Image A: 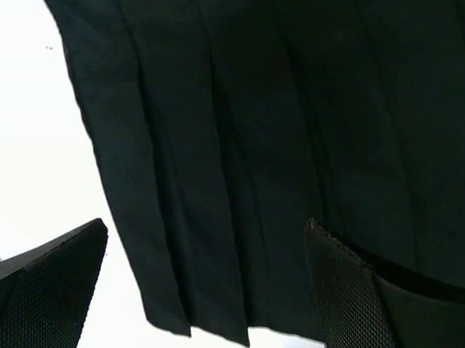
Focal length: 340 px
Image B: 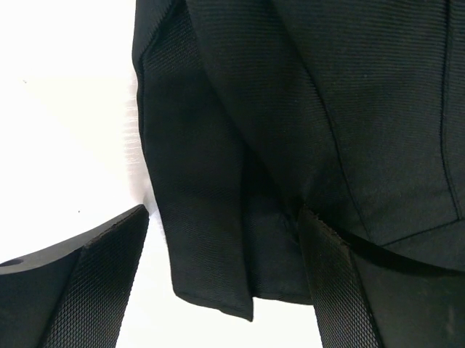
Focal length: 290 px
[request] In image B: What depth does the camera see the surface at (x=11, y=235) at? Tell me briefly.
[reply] Somewhere near 6.2 in.
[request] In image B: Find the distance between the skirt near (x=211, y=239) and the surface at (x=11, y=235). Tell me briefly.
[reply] Estimated: 4.5 in.
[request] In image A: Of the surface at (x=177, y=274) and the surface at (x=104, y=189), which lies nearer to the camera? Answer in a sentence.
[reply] The surface at (x=104, y=189) sits closer.
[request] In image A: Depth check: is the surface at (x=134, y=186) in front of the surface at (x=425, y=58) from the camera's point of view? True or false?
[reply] False.
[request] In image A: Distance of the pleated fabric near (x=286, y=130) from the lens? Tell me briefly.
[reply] Approximately 8.6 in.
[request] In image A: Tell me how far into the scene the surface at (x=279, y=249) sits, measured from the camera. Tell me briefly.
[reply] Approximately 10.7 in.
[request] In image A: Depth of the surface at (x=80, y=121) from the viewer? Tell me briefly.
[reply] Maybe 9.8 in.
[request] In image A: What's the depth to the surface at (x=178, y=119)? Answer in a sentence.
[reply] The depth is 8.8 in.
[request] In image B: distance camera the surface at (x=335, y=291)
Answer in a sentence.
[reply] I'd say 3.8 in.
